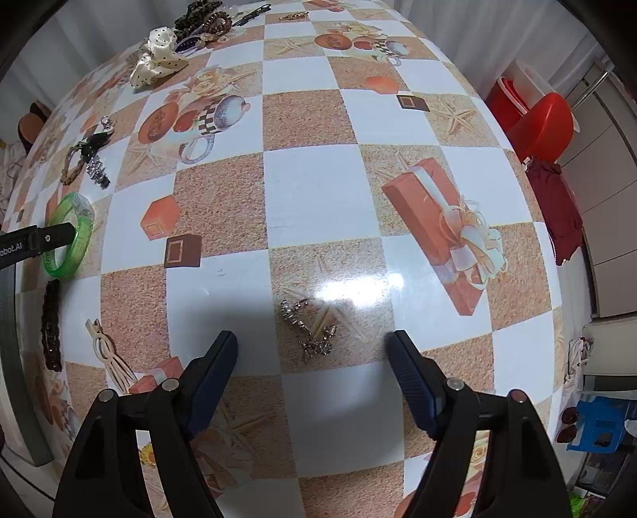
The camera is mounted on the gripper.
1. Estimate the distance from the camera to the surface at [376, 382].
The depth is 11.6 cm.
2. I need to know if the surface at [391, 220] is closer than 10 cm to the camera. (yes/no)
No.
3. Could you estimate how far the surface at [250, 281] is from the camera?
The camera is 12.8 cm from the surface at [250, 281].
